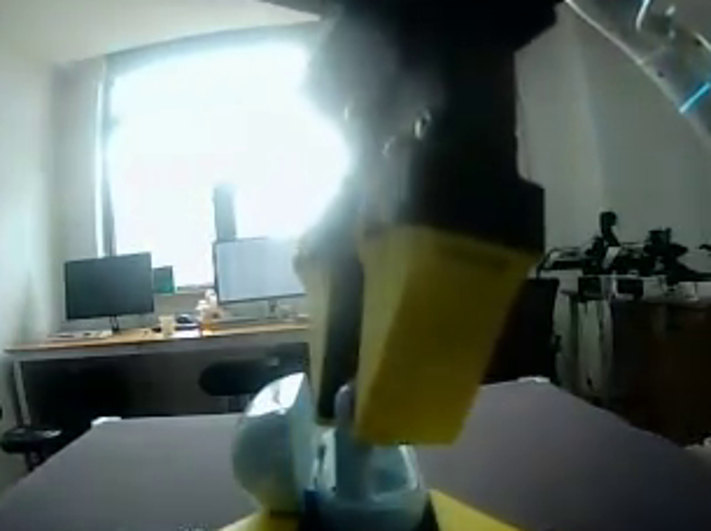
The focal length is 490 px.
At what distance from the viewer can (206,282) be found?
2.783 meters

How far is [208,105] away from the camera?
274.7cm

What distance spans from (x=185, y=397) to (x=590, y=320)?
2.079 meters

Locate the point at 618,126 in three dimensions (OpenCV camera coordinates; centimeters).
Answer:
(154.7, -85.7, 253.6)

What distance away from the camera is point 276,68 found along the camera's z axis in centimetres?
275.4

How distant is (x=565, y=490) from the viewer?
339 mm

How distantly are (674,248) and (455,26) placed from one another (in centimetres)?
202.8

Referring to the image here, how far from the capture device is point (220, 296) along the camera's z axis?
2.449 meters

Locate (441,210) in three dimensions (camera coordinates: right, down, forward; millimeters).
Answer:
(12, -8, 68)

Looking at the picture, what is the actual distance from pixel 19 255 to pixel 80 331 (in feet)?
1.867

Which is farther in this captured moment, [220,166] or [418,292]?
[220,166]

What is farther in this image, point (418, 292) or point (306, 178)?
point (306, 178)

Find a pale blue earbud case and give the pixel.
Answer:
(357,492)

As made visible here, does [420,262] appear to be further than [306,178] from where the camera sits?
No

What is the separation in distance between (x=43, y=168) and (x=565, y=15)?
3.262 m

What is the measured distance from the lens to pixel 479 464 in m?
0.418

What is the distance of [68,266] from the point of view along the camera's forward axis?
2.480 m

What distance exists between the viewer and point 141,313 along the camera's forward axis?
250.3cm
